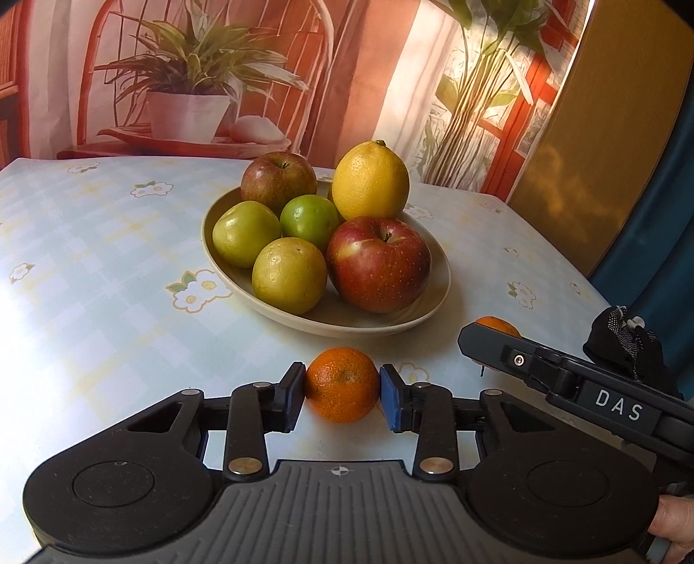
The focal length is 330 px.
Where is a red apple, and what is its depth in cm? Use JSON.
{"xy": [379, 261], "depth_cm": 18.7}
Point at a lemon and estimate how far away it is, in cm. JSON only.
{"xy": [372, 179], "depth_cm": 20.6}
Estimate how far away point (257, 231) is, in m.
0.198
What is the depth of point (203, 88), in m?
0.389
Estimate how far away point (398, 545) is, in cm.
4.0
